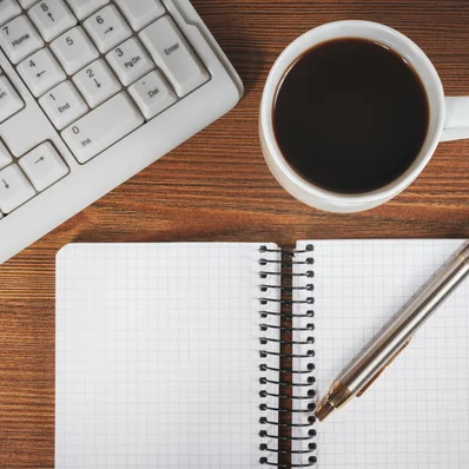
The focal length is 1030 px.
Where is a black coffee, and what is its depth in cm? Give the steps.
Position in the image: (350, 116)
Opposite edges: (277, 141), (424, 90)
Span in pixels = √((424 - 277)² + (141 - 90)²) = 156 px
Real span ≈ 7.0 cm
Distance from the camera = focal length × real span / span in pixels = 1030 × 7.0 / 156 = 46.2 cm
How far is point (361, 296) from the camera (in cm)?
50.5
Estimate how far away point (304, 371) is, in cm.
50.2
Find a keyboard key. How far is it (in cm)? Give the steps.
Position in the image: (103, 127)
Opposite edges: (71, 149), (134, 106)
Span in pixels = √((134 - 71)² + (149 - 106)²) = 76 px
Real span ≈ 3.4 cm
Distance from the camera = focal length × real span / span in pixels = 1030 × 3.4 / 76 = 46.1 cm
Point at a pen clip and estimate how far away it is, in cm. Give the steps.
Position in the image: (382, 370)
Opposite edges: (357, 396), (413, 337)
Span in pixels = √((413 - 357)² + (396 - 337)²) = 81 px
Real span ≈ 3.9 cm
Distance from the camera = focal length × real span / span in pixels = 1030 × 3.9 / 81 = 49.6 cm
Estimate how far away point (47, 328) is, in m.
0.506
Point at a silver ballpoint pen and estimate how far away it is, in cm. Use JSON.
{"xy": [408, 322], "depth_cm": 49.6}
